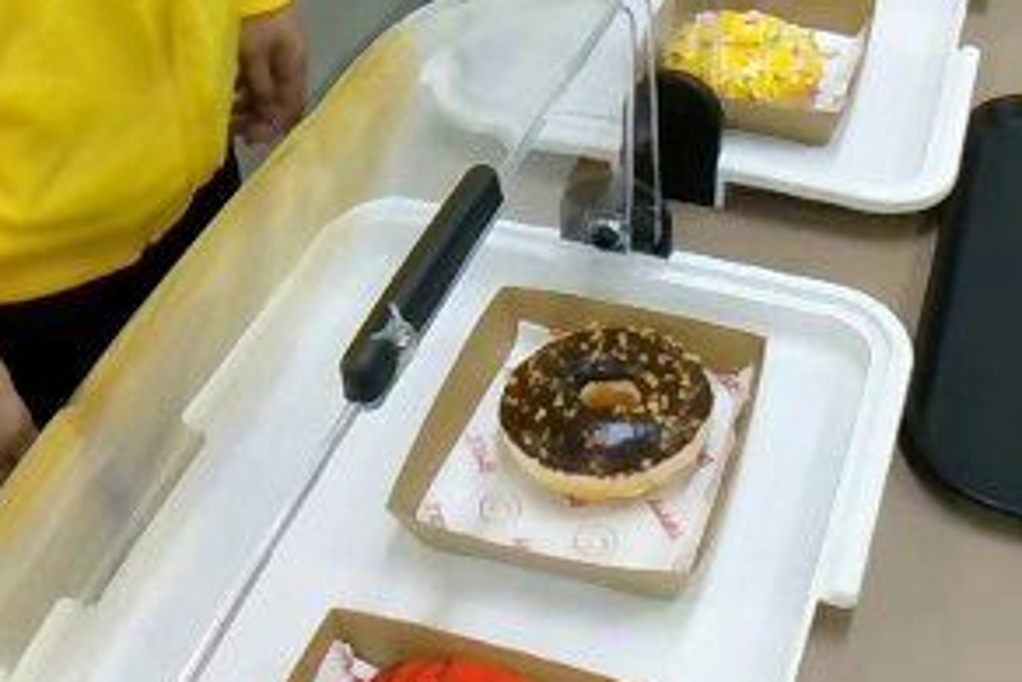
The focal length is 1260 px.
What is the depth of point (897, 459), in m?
0.574
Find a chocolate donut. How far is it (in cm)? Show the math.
Location: (607, 410)
Endpoints: (498, 412), (712, 412)
Size in the image = 712 - 498 = 214 px
Actual size ≈ 9.3 cm
Distance = focal length × actual size / size in the image = 1260 × 9.3 / 214 = 54.8 cm
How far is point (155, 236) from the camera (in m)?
0.677
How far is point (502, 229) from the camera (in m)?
0.635
